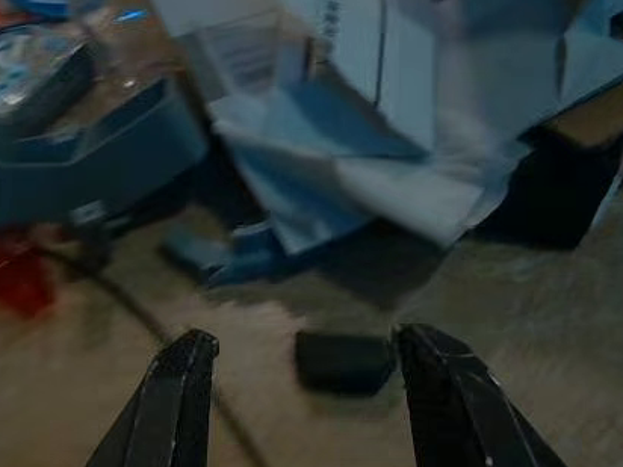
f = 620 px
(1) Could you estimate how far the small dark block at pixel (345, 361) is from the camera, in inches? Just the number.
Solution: 8
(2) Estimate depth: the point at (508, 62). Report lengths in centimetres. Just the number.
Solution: 24
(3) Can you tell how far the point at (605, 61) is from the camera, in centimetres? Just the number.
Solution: 24
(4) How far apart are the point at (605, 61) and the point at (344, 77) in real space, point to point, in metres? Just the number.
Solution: 0.10
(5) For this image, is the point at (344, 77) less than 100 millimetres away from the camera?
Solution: no
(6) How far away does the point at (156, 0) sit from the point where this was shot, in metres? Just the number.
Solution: 0.27
